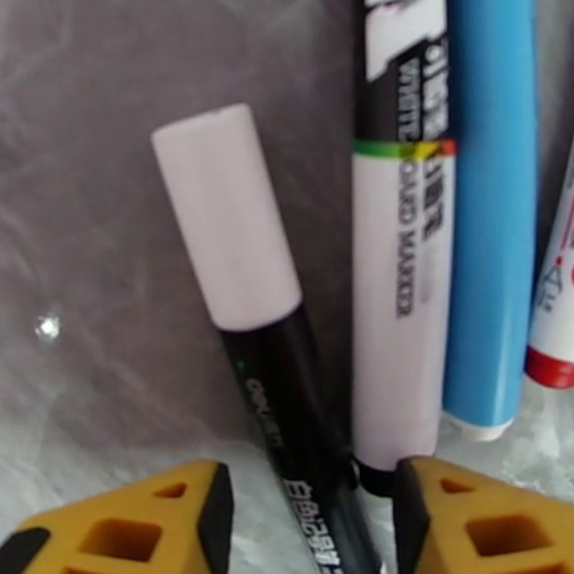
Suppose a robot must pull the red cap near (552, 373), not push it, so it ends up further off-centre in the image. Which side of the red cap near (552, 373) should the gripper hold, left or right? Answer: right
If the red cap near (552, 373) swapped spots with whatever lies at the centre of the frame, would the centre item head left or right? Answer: right
